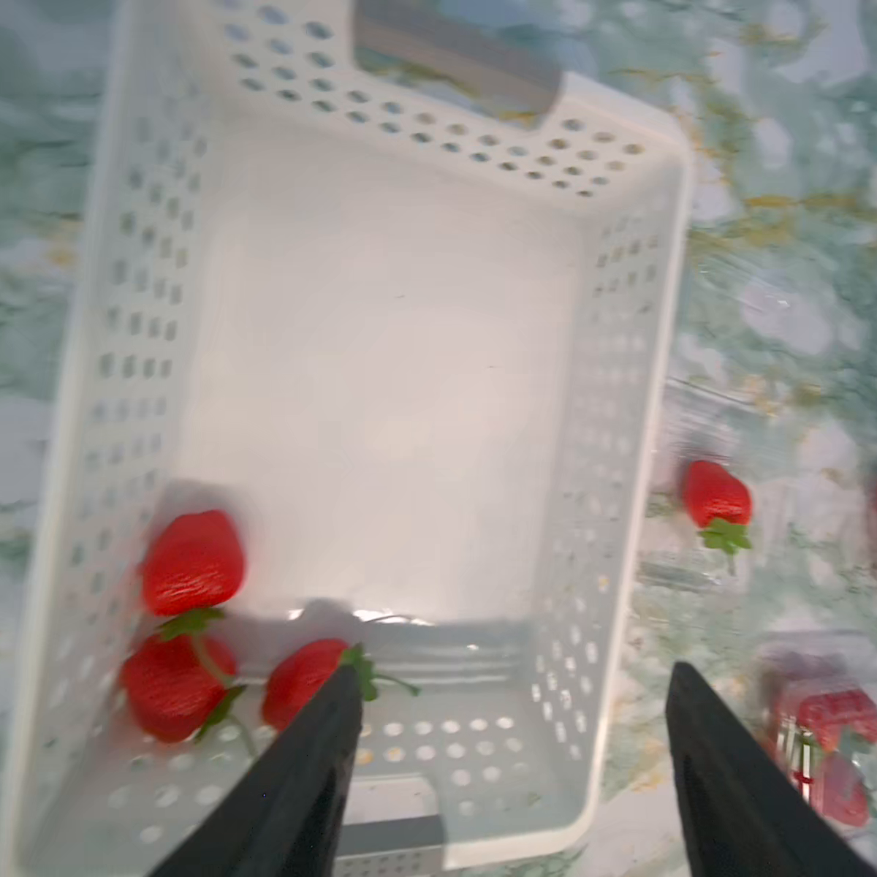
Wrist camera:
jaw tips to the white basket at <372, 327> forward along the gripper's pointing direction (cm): 19
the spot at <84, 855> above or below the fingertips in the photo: below
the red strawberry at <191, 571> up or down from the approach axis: down
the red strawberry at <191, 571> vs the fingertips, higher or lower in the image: higher
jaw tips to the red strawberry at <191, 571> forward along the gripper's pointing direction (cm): 11
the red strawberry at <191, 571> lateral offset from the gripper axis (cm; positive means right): -14
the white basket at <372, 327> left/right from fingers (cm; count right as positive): -7
